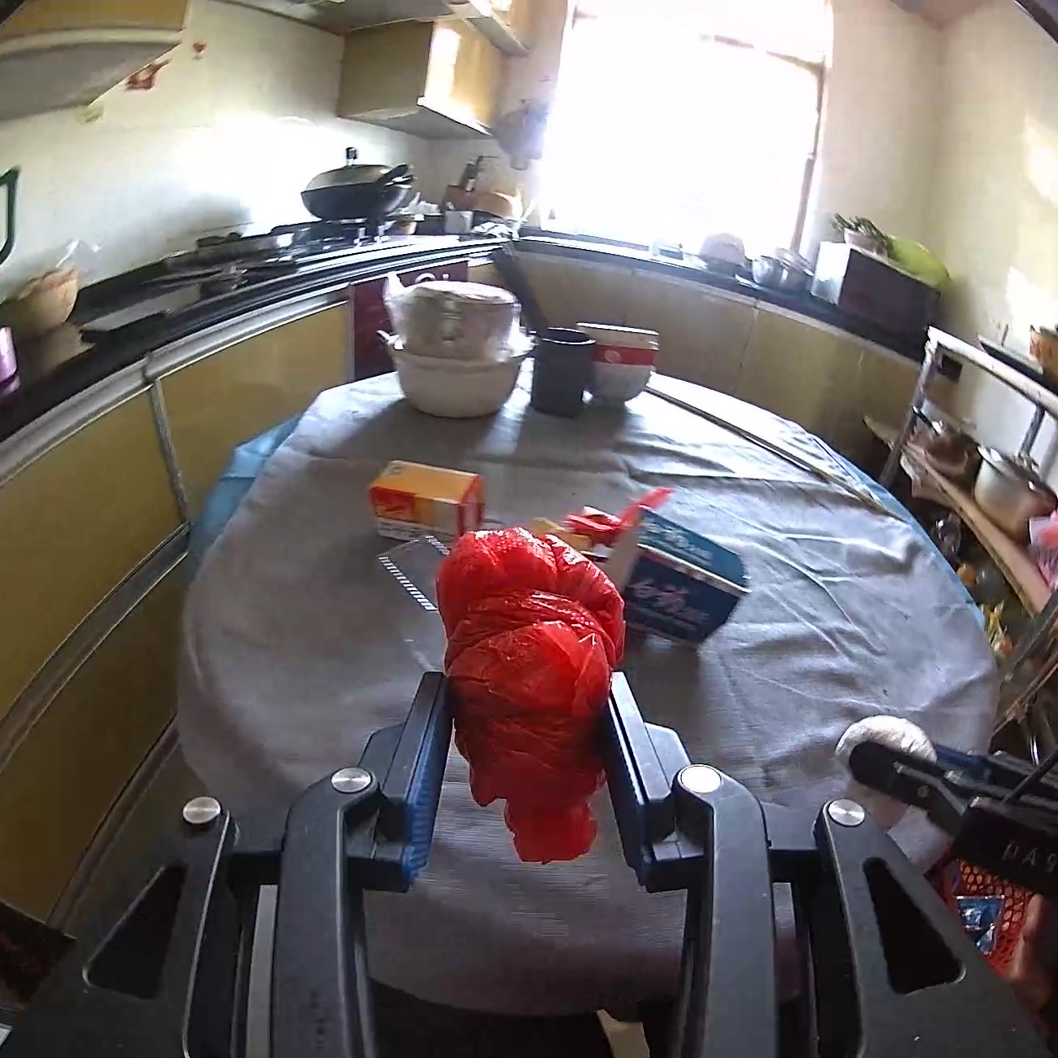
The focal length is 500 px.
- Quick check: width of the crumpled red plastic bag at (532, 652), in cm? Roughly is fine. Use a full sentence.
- For the crumpled red plastic bag at (532, 652), the width is 3 cm.
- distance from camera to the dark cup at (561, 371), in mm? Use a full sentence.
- The dark cup at (561, 371) is at a depth of 605 mm.
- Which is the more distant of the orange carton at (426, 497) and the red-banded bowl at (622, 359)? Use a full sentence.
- Of the two, the orange carton at (426, 497) and the red-banded bowl at (622, 359), the farther is the red-banded bowl.
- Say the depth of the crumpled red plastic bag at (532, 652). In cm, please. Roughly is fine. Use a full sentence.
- The crumpled red plastic bag at (532, 652) appears at a camera distance of 11 cm.
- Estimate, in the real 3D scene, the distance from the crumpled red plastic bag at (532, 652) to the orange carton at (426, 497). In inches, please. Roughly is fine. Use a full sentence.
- Taking depth into account, the crumpled red plastic bag at (532, 652) and the orange carton at (426, 497) are 11 in apart.
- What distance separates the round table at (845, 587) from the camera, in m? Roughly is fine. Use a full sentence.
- Relative to the camera, the round table at (845, 587) sits at a depth of 0.41 m.
